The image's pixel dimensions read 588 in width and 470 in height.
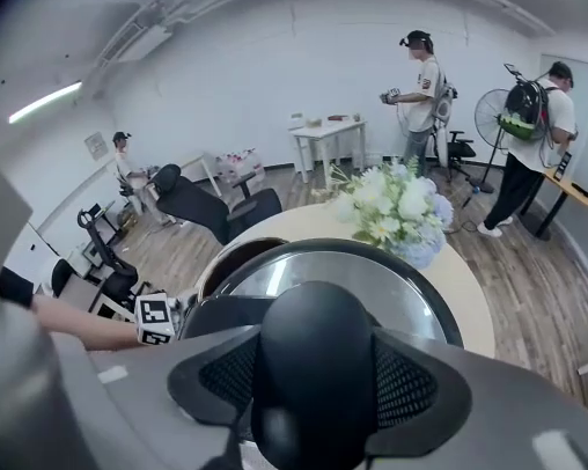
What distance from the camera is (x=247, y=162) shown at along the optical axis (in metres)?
2.87

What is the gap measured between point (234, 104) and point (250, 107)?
297 mm

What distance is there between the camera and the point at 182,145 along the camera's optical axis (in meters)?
3.18

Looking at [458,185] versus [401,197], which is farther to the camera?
[458,185]

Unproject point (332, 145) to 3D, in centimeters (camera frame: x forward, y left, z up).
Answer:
(269.2, -61.1, 150.1)

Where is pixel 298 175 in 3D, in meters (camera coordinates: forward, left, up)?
(2.881, -0.056, 1.005)

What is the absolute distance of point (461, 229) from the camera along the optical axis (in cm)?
136.2

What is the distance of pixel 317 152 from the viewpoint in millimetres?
2867

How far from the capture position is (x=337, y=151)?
8.973 ft

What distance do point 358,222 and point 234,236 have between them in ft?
4.38

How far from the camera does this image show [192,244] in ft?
7.30

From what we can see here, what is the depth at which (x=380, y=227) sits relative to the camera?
20.9cm

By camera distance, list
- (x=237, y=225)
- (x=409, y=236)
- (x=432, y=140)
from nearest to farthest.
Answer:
1. (x=409, y=236)
2. (x=237, y=225)
3. (x=432, y=140)

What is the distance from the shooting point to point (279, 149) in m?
2.95

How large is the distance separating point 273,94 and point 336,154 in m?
1.40

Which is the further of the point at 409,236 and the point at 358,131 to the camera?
the point at 358,131

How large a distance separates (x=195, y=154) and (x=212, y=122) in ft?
2.20

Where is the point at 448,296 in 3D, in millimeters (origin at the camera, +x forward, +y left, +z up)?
(372, -446, -178)

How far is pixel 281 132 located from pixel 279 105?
1.417ft

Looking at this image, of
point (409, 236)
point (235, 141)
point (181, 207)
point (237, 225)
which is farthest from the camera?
point (235, 141)

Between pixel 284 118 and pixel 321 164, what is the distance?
999 millimetres

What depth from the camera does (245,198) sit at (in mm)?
1723

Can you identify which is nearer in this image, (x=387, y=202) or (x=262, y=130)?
(x=387, y=202)
